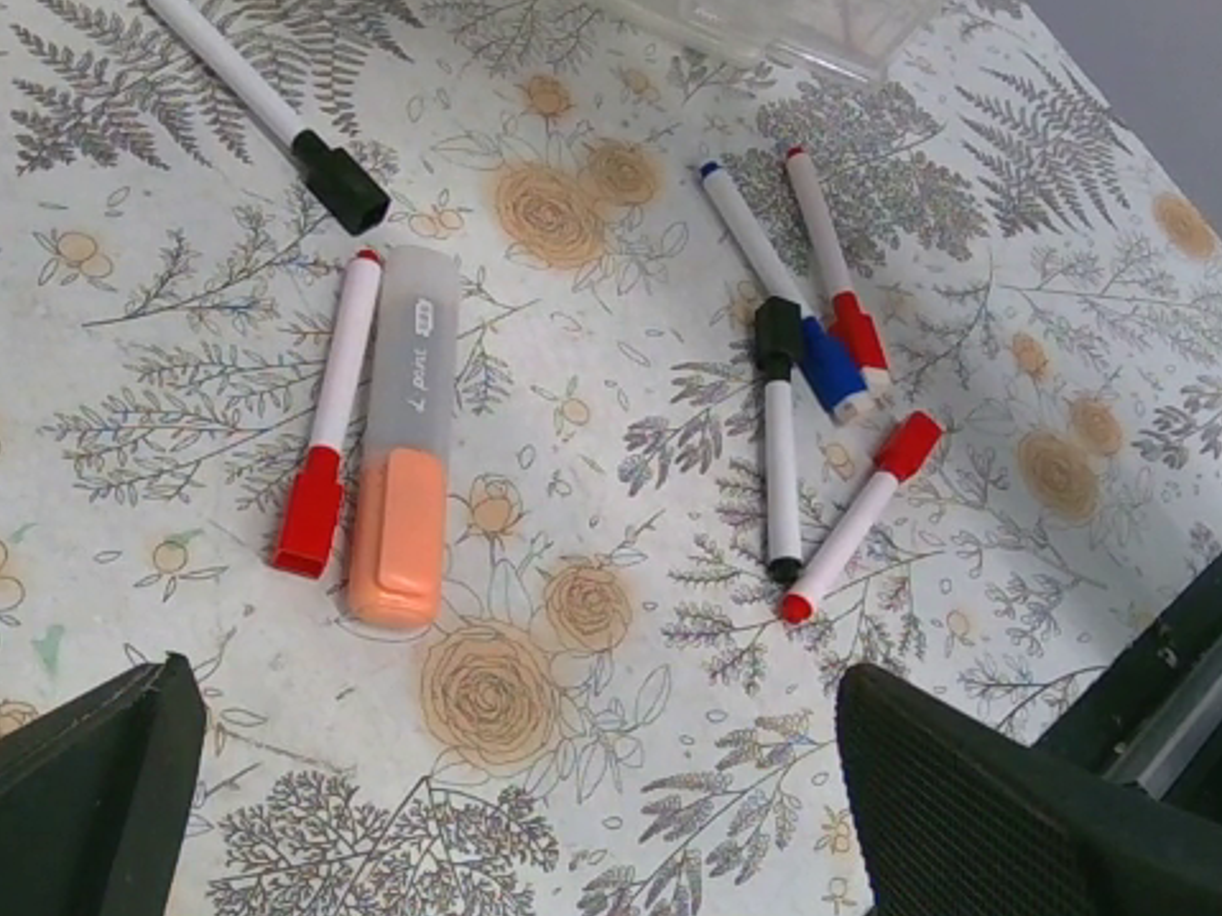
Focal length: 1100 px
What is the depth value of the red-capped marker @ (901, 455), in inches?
14.8
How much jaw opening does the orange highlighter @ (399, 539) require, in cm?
2.3
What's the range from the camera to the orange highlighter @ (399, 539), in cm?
27.9
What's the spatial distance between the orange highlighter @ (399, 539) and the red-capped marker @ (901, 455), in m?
0.190
